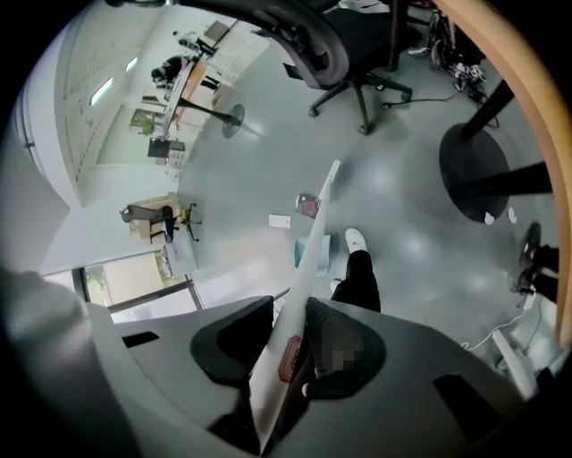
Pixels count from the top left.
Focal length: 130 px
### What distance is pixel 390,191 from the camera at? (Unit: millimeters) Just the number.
660

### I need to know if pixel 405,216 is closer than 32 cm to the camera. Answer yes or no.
no

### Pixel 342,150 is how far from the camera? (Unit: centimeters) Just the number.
76.9

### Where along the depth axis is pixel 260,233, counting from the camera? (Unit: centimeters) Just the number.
123.3

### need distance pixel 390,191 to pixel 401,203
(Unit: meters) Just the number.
0.094

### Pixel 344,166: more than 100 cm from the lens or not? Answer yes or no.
no

